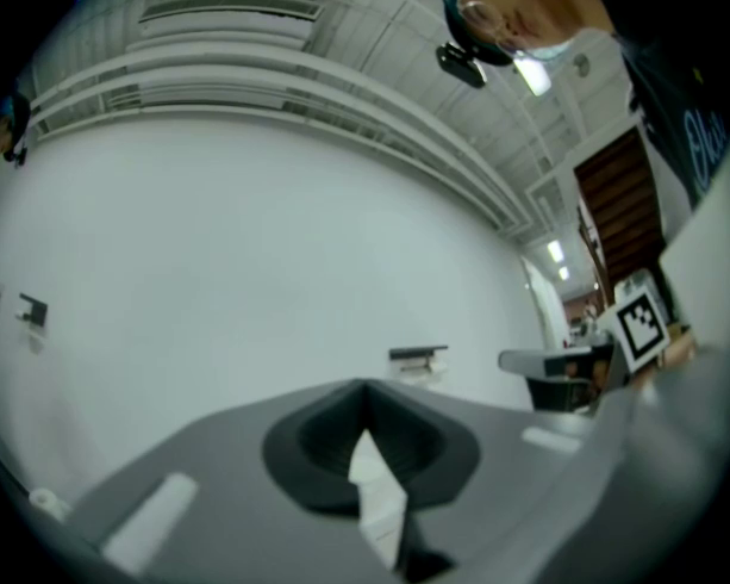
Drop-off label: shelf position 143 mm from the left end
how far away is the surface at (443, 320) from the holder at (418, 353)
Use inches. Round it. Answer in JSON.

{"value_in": 13}

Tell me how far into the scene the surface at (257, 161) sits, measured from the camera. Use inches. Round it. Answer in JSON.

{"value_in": 30}

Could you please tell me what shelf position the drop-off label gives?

143 mm from the left end

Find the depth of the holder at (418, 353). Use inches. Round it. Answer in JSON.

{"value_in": 29}

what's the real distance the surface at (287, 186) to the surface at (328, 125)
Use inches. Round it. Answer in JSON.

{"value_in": 27}

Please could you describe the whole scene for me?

This is a wide fisheye view of an indoor space with a large plain pale wall and a white ceiling with exposed structure. A grey gripper fills the bottom of the picture, and a person wearing glasses and a dark top leans in at the upper right. Some furniture and lights can be seen further back on the right.

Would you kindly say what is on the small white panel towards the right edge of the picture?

It is a square black-and-white marker, like the tags used for camera tracking.

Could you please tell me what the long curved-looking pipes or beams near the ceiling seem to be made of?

They seem to be made of metal painted a pale colour.

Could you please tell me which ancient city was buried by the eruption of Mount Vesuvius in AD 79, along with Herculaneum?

Pompeii

